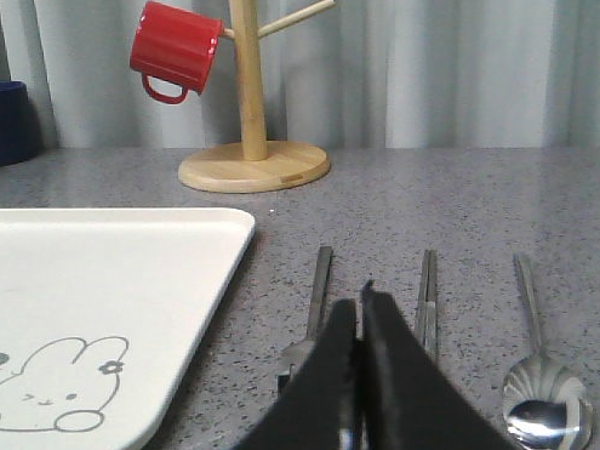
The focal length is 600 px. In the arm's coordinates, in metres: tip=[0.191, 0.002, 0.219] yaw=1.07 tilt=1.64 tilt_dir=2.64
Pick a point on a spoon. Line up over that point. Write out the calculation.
Spoon: at (546, 406)
Spot straight below the gripper: below the picture
Offset right in the picture ~ 0.073 m
Offset up in the picture ~ 0.114 m
Picture right, in the arm's axes = (cos(yaw), sin(yaw)) = (cos(1.07), sin(1.07)) = (0.480, 0.877)
Picture up, in the arm's axes = (-sin(yaw), cos(yaw)) = (-0.877, 0.480)
Move = offset right * picture right + offset up * picture up = 0.073 * (0.480, 0.877) + 0.114 * (-0.877, 0.480) = (-0.065, 0.119) m
Target = tip + move = (0.191, 0.002) + (-0.065, 0.119) = (0.126, 0.121) m
Length of the move = sqrt((-0.065)**2 + 0.119**2) = 0.136 m
Lined up before moving (within 0.02 m)? 0.136 >= 0.02, so no
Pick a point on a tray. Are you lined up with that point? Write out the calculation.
Tray: at (93, 303)
Spot straight below the gripper: below the picture
Offset right in the picture ~ -0.161 m
Offset up in the picture ~ 0.214 m
Picture right, in the arm's axes = (cos(yaw), sin(yaw)) = (cos(1.07), sin(1.07)) = (0.480, 0.877)
Picture up, in the arm's axes = (-sin(yaw), cos(yaw)) = (-0.877, 0.480)
Move = offset right * picture right + offset up * picture up = -0.161 * (0.480, 0.877) + 0.214 * (-0.877, 0.480) = (-0.265, -0.038) m
Target = tip + move = (0.191, 0.002) + (-0.265, -0.038) = (-0.074, -0.036) m
Length of the move = sqrt((-0.265)**2 + (-0.038)**2) = 0.268 m
Lined up (within 0.02 m)? 0.268 >= 0.02, so no
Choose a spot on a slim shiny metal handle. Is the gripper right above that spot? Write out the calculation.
Slim shiny metal handle: at (521, 263)
Spot straight below the gripper: below the picture
Offset right in the picture ~ 0.101 m
Offset up in the picture ~ 0.258 m
Picture right, in the arm's axes = (cos(yaw), sin(yaw)) = (cos(1.07), sin(1.07)) = (0.480, 0.877)
Picture up, in the arm's axes = (-sin(yaw), cos(yaw)) = (-0.877, 0.480)
Move = offset right * picture right + offset up * picture up = 0.101 * (0.480, 0.877) + 0.258 * (-0.877, 0.480) = (-0.178, 0.212) m
Target = tip + move = (0.191, 0.002) + (-0.178, 0.212) = (0.013, 0.214) m
Length of the move = sqrt((-0.178)**2 + 0.212**2) = 0.277 m
Lined up (within 0.02 m)? 0.277 >= 0.02, so no
